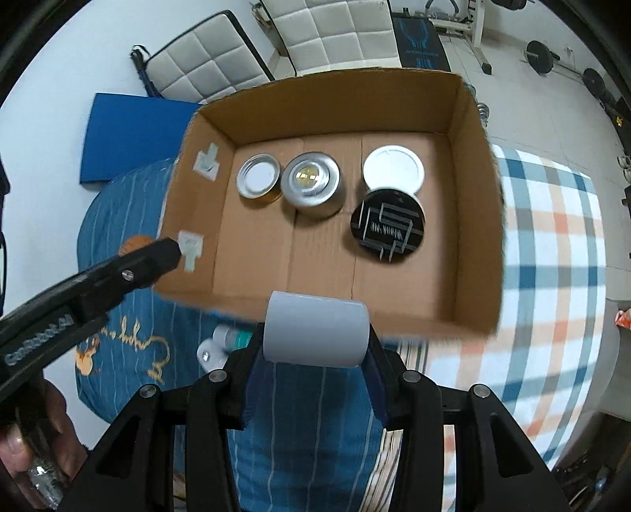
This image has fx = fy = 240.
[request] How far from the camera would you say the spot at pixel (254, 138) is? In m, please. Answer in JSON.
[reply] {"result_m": 0.323}
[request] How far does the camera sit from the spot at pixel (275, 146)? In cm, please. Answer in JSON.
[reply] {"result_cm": 32.5}
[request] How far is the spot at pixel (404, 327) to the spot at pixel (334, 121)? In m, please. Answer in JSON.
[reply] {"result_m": 0.258}
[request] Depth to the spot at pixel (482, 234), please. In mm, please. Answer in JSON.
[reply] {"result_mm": 175}
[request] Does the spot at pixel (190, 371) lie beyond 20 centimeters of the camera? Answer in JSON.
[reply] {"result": true}
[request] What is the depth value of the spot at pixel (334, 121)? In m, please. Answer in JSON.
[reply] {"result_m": 0.275}
